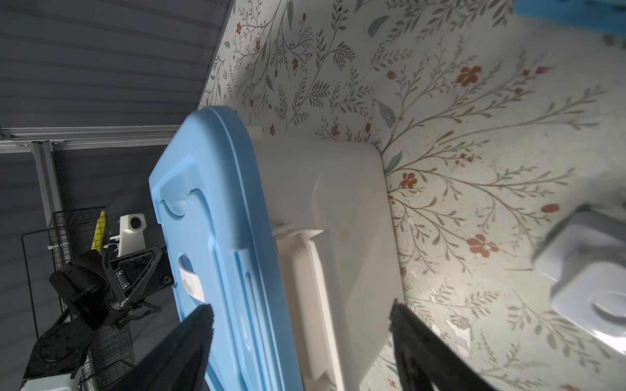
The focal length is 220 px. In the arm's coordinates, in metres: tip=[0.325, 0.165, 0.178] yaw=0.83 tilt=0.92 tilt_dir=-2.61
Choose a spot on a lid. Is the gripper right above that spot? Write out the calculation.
Lid: at (205, 180)
Spot straight below the gripper: (444, 220)
Offset right in the picture ≈ -0.054 m
Offset up in the picture ≈ 0.049 m
Picture right, in the arm's axes = (cos(yaw), sin(yaw)) = (cos(0.83), sin(0.83)) = (0.675, 0.738)
Picture up, in the arm's axes = (-sin(yaw), cos(yaw)) = (-0.738, 0.675)
Move = offset right * picture right + offset up * picture up = -0.054 * (0.675, 0.738) + 0.049 * (-0.738, 0.675) = (-0.073, -0.007) m
New position = tip + move = (0.325, 0.165) + (-0.073, -0.007) = (0.252, 0.158) m
Distance to move = sqrt((-0.073)^2 + (-0.007)^2) = 0.073 m
Lined up (within 0.02 m)? 0.073 >= 0.02, so no
